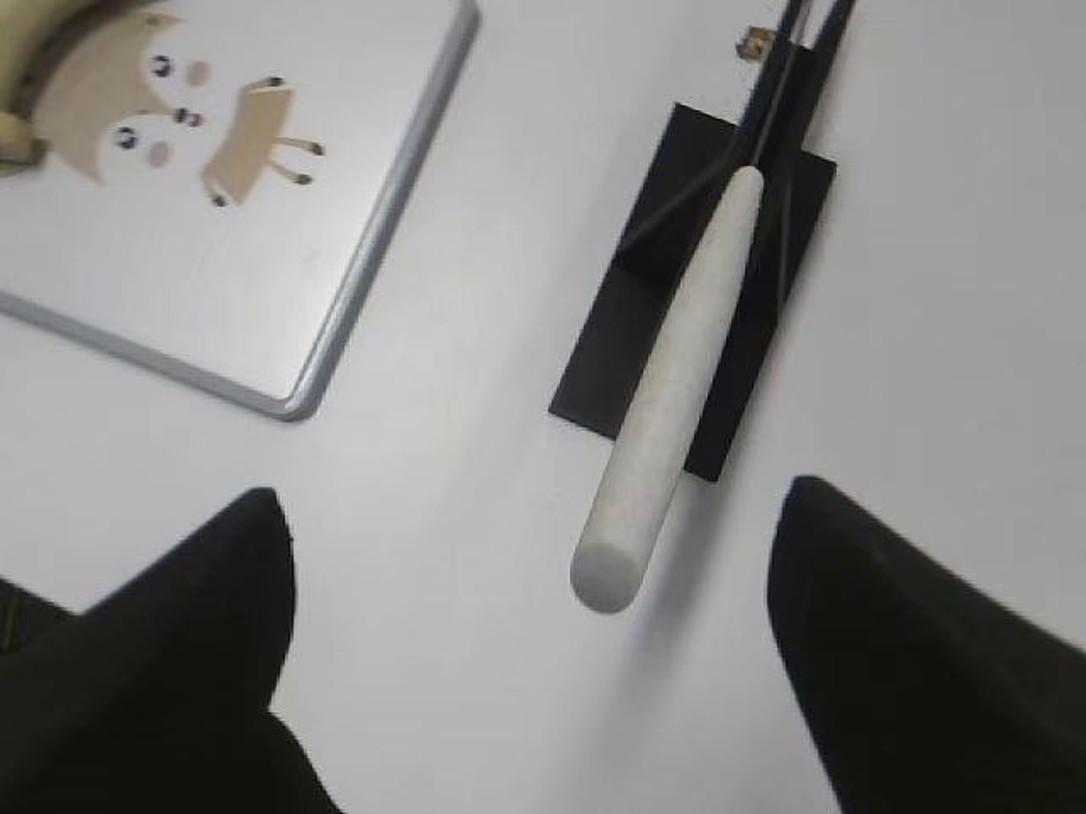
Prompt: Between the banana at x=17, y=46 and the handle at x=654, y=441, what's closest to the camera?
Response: handle

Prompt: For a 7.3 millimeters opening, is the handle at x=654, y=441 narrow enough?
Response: no

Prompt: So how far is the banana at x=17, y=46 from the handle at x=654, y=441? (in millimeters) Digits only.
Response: 345

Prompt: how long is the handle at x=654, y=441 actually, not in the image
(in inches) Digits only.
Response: 5.3

